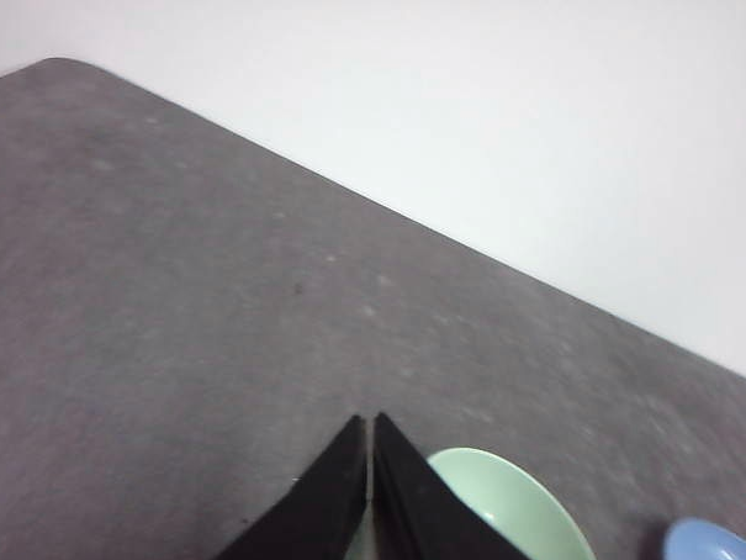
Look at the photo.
Measured against the claw, the green bowl at (x=519, y=519) lies right.
In end-effector coordinates, the vertical delta from the gripper's pointing axis to the green bowl at (x=519, y=519) is 8.3 in down.
The approach-axis offset between the TCP and the green bowl at (x=519, y=519) is 8.1 in.
